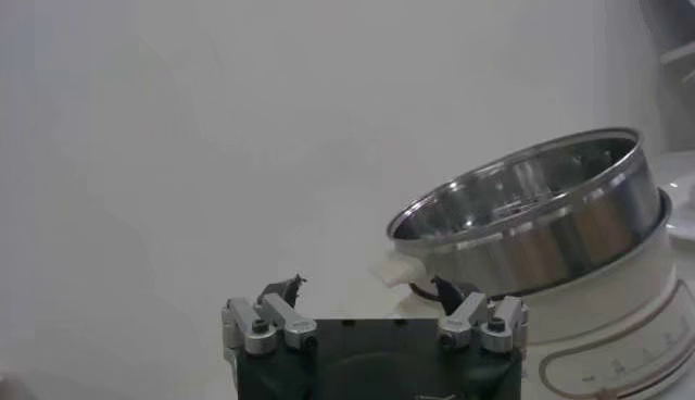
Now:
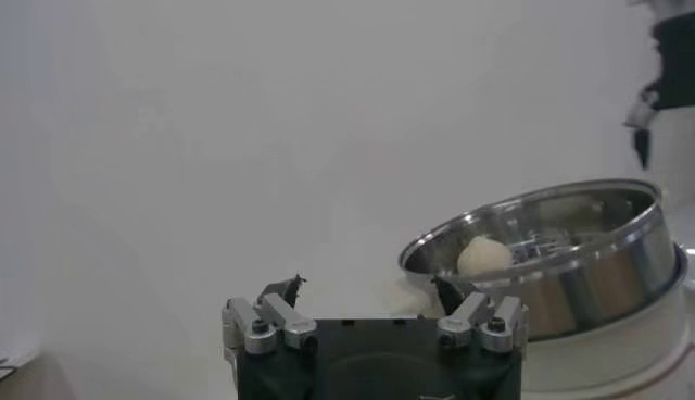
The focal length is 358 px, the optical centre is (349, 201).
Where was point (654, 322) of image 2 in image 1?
[643, 262]
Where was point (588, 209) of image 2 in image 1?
[567, 165]
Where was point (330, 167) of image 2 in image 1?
[308, 148]
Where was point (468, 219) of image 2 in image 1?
[453, 186]
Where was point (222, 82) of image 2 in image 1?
[187, 66]
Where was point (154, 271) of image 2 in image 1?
[134, 270]
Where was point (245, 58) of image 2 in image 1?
[210, 39]
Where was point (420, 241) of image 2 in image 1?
[407, 212]
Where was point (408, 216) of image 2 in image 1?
[392, 192]
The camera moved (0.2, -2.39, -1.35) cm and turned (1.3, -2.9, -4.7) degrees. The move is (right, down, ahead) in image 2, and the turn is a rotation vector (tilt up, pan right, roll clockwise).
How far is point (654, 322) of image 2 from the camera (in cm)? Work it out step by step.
In image 1: (643, 262)
Lens distortion: small
Corrected for the turn = (643, 262) rotated by (-1.3, 2.9, 4.7) degrees = (670, 299)
Disparity in y = 299 - 322 = -23 px
Pixels from centre = 299 - 201 = 98 px
Depth = (focal length * move down - pixels from centre * move ahead) / disparity = (358 * (-2.39) - 98 * (-1.35)) / (-23) = (-855.62 - (-132.3)) / (-23) = -723.32 / (-23) = 31.4 cm
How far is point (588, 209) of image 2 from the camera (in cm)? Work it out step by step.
In image 1: (567, 165)
Lens distortion: small
Corrected for the turn = (567, 165) rotated by (-1.3, 2.9, 4.7) degrees = (594, 191)
Disparity in y = 191 - 209 = -18 px
Pixels from centre = 191 - 201 = -10 px
Depth = (focal length * move down - pixels from centre * move ahead) / disparity = (358 * (-2.39) - (-10) * (-1.35)) / (-18) = (-855.62 - 13.5) / (-18) = -869.12 / (-18) = 48.3 cm
